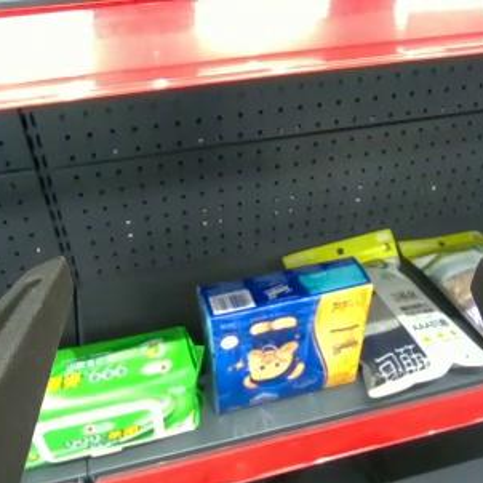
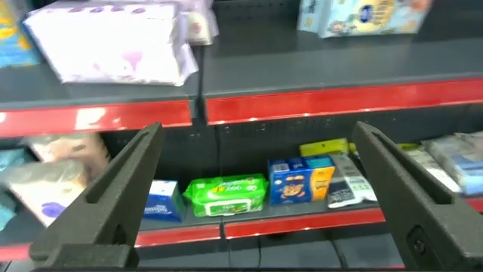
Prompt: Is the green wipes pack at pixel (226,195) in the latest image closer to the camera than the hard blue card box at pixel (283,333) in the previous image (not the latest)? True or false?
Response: false

